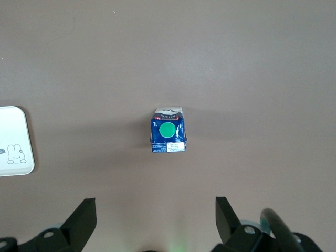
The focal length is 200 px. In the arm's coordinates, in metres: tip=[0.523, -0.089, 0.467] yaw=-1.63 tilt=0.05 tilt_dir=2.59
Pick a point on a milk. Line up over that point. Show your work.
Milk: at (168, 130)
Where the gripper would land: (165, 134)
Offset right in the picture ≈ 0.005 m
Offset up in the picture ≈ 0.008 m
Picture right, in the arm's axes = (cos(yaw), sin(yaw)) = (cos(-1.63), sin(-1.63)) = (-0.059, -0.998)
Picture up, in the arm's axes = (-sin(yaw), cos(yaw)) = (0.998, -0.059)
Move = offset right × picture right + offset up × picture up = 0.005 × (-0.059, -0.998) + 0.008 × (0.998, -0.059) = (0.008, -0.005) m
Target = tip + move = (0.523, -0.089) + (0.008, -0.005) = (0.531, -0.094) m
Distance to move = √(0.008² + (-0.005)²) = 0.009 m
Lined up to begin with (within 0.02 m)? 0.009 < 0.02, so yes
